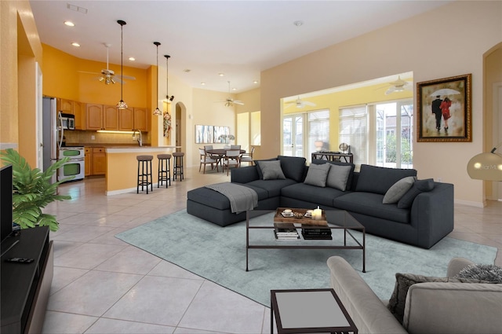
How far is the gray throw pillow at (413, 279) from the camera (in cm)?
90.7
